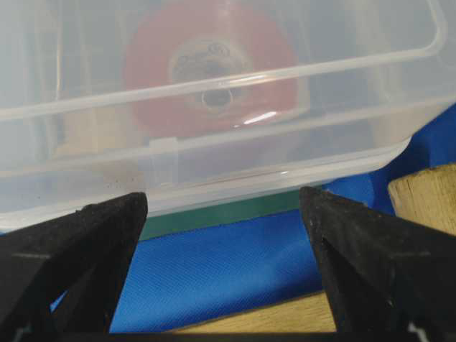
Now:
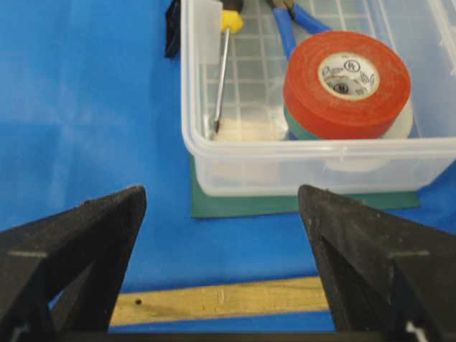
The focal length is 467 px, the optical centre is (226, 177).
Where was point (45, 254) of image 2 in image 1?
on the gripper
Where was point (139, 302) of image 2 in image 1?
out of view
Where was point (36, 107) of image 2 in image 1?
out of view
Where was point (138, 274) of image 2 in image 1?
out of view
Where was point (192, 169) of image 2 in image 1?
hidden
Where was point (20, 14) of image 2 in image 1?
out of view
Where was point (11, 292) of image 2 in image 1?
on the gripper
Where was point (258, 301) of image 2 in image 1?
out of view
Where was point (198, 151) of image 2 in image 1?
hidden
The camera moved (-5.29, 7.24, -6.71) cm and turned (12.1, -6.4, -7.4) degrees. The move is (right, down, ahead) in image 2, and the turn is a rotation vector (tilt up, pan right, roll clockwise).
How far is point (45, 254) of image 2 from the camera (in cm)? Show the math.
Same point in image 1: it moves with the camera, so can't triangulate
Depth by eye ~ 8.9 cm
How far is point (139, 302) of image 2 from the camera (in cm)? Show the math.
Same point in image 1: out of view, so can't triangulate
Depth by eye ~ 28.9 cm
